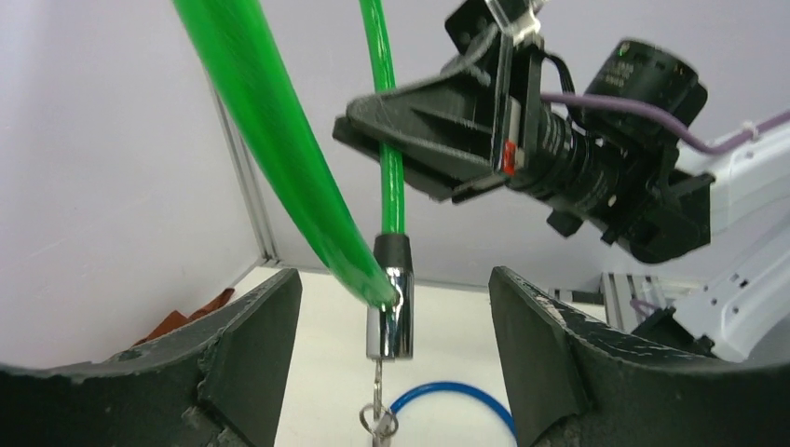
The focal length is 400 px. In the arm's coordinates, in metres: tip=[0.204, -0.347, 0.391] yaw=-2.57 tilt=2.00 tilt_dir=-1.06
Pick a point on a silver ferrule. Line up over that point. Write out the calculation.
Silver ferrule: pixel (390, 323)
Going straight down, the gripper lands: below the image
Error right in the image ≈ -0.007 m
Error up in the image ≈ 0.013 m
Image right, in the arm's axes = (cos(yaw), sin(yaw)) = (cos(-2.57), sin(-2.57)) = (-0.841, -0.541)
Image up, in the arm's axes = (-sin(yaw), cos(yaw)) = (0.541, -0.841)
Move = error right * image right + error up * image up = -0.007 * (-0.841, -0.541) + 0.013 * (0.541, -0.841) = (0.013, -0.007) m
New position = tip + move = (0.204, -0.347) + (0.013, -0.007) = (0.217, -0.354) m
Length of the move = sqrt(0.013^2 + (-0.007)^2) = 0.015 m
Lined up already (within 0.02 m)? 0.015 < 0.02, so yes
